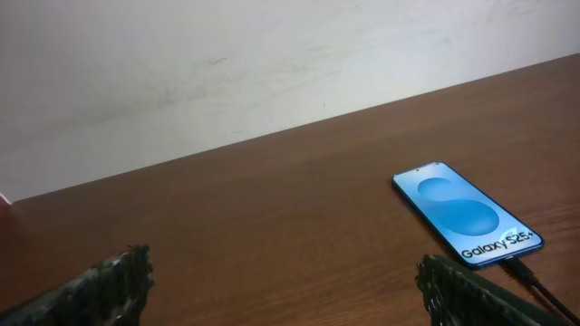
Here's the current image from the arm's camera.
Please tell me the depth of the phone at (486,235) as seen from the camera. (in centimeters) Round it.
28 centimeters
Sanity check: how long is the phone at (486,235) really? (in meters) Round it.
0.16 meters
